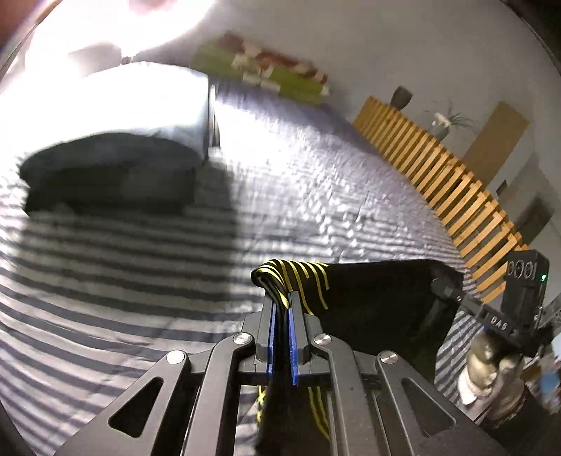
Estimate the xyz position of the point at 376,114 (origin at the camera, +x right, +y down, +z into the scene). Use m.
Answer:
(0.688, -0.870, 1.264)

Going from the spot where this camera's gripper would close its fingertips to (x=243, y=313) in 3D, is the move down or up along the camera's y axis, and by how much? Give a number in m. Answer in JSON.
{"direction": "down", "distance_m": 0.047}

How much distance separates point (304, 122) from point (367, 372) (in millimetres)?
917

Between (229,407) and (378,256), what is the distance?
0.389 m

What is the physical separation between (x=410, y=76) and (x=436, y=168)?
106.0cm

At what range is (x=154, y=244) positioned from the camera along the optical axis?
21.8 centimetres

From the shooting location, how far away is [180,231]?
245 mm

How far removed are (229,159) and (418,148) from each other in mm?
1082

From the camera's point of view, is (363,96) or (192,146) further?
(363,96)

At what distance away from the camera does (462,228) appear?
69.7cm

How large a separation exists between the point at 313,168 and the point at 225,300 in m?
0.399

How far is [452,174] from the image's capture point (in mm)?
762

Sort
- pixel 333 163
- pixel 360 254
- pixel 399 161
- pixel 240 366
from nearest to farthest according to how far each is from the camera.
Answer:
pixel 240 366 → pixel 360 254 → pixel 333 163 → pixel 399 161

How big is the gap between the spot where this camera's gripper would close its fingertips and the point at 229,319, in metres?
0.103

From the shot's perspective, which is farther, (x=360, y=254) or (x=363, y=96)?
(x=363, y=96)

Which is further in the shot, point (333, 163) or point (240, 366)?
point (333, 163)

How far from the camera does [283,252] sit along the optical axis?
29.4 centimetres

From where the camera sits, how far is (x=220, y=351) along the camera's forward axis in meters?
0.067

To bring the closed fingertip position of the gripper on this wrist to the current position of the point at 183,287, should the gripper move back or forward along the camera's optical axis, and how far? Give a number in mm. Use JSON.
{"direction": "forward", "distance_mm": 73}

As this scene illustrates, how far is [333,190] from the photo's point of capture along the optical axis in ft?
1.554

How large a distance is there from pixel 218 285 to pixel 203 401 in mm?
186

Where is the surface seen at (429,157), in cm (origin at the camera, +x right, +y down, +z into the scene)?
(78.5, -41.2, 88.5)

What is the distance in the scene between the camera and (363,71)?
48.46 inches

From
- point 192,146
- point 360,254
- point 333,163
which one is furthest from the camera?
point 333,163

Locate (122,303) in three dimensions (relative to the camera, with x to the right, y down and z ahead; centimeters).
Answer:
(-15.5, 6.6, 16.1)

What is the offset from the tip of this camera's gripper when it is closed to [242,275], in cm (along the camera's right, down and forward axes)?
(-4.5, 1.2, 11.3)

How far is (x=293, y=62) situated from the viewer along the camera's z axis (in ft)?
3.597
